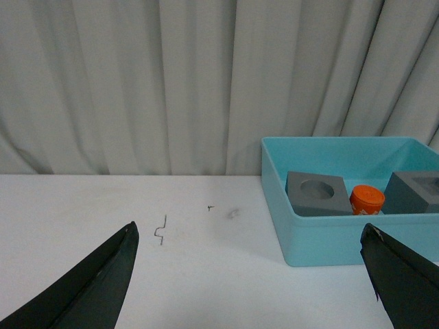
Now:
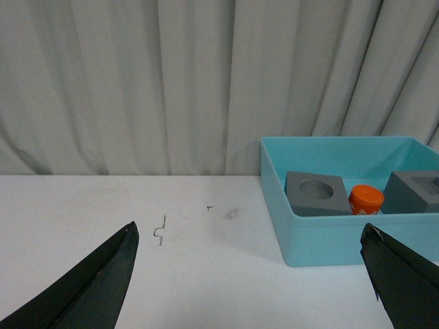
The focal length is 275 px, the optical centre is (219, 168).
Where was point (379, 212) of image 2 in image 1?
[380, 212]
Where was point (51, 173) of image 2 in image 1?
[52, 172]
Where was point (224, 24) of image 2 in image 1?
[226, 24]
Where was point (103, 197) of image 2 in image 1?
[103, 196]
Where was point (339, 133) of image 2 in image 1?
[340, 134]
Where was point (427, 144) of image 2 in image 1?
[428, 145]
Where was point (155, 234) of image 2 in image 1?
[156, 234]
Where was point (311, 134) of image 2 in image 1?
[311, 134]
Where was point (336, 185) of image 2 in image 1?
[337, 185]
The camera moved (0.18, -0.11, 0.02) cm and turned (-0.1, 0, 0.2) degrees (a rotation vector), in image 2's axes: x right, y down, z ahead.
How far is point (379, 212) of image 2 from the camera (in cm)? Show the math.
Same point in image 1: (380, 212)
Lens distortion: small
Corrected for the turn = (380, 212) rotated by (0.1, 0, -0.2) degrees = (380, 211)
Parallax in x = 380 − 379 = 1 px, too small to triangulate
Depth by eye ≈ 50.2 cm
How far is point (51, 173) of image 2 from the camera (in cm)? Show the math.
Same point in image 1: (52, 172)
Lens distortion: small
Corrected for the turn = (52, 172) rotated by (0.1, 0, -0.2) degrees = (52, 172)
Parallax in x = 52 − 51 = 1 px, too small to triangulate
Depth by eye ≈ 60.2 cm
